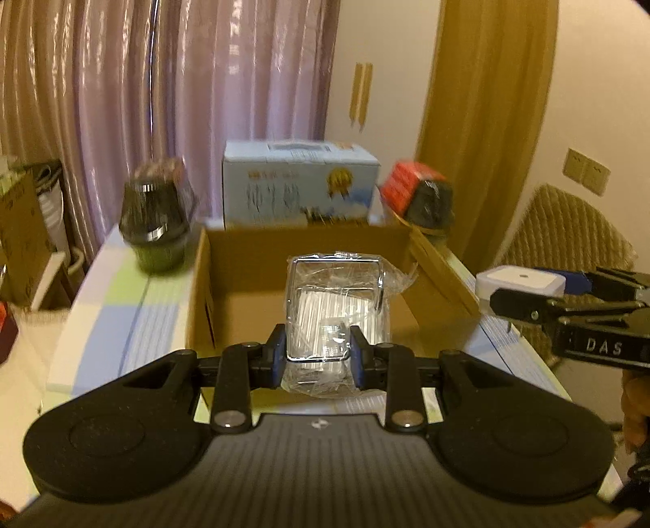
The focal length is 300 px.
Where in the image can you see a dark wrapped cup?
[157,219]

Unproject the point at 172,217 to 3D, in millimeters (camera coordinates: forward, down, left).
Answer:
(431, -67, 229)

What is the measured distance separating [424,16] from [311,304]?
80.1 centimetres

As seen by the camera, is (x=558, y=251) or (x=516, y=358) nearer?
(x=516, y=358)

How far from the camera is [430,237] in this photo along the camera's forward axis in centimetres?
56.8

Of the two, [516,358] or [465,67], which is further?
[465,67]

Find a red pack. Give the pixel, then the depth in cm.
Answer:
[423, 195], 54.5 cm

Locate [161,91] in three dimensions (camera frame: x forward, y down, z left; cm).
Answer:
(101.7, -71.4, 67.2)

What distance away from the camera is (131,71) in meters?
0.92

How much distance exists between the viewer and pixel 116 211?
1.28m

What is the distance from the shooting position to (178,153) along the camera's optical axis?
121.6cm

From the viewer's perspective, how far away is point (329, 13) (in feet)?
3.45

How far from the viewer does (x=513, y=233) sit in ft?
2.99

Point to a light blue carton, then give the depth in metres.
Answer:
(301,187), 0.493 metres

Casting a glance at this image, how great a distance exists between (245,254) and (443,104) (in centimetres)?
59.9

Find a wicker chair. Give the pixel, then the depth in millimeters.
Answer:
[569, 236], 661 millimeters

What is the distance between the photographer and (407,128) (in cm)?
73.1

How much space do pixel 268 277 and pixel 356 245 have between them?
0.472ft

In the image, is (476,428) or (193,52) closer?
(476,428)

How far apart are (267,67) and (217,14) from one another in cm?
36.3

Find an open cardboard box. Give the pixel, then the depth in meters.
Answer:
(240, 264), 0.437 meters

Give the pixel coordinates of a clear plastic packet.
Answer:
[337,309]

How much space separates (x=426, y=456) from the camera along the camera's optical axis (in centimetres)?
4.8
